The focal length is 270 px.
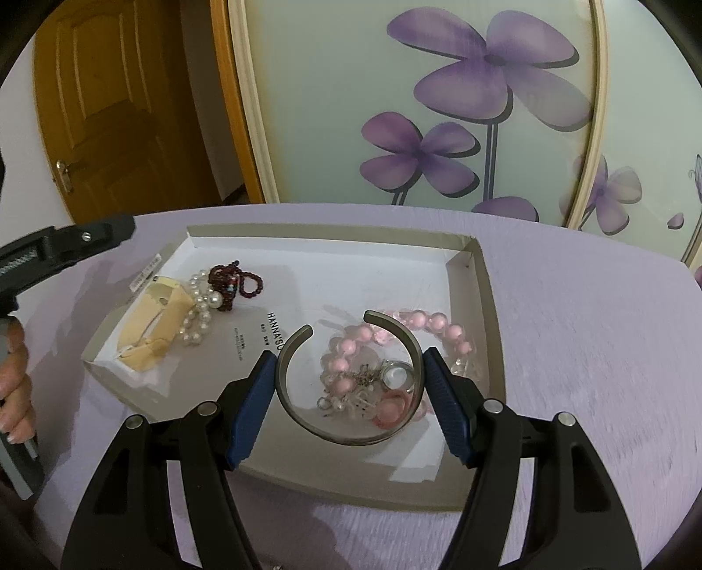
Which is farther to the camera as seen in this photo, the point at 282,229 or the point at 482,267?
the point at 282,229

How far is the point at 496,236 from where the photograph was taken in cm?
24.1

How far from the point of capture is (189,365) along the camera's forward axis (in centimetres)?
16.2

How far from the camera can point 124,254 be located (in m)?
0.293

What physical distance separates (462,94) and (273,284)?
20.67 inches

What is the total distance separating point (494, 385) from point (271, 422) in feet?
0.403

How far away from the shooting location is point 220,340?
17.6cm

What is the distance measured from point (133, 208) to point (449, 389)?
1521 millimetres

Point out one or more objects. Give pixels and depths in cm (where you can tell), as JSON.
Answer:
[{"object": "shallow white box", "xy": [476, 281], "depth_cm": 18.0}, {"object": "lilac table", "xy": [571, 332], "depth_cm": 15.3}, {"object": "grey metal cuff", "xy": [281, 390], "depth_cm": 10.9}, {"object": "ring", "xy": [398, 376]}]

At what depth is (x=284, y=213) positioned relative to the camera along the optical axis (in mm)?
304

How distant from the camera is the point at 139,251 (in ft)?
0.950

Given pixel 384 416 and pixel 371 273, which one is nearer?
pixel 384 416

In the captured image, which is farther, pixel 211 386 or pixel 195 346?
pixel 195 346

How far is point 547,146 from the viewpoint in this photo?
427 millimetres

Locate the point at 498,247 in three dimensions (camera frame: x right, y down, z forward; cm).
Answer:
(14.1, -3.5, 22.9)

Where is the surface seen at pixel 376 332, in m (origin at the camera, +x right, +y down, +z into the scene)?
(0.016, 0.030, 0.169)

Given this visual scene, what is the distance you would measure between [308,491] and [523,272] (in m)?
0.228

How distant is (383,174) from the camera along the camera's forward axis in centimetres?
59.5
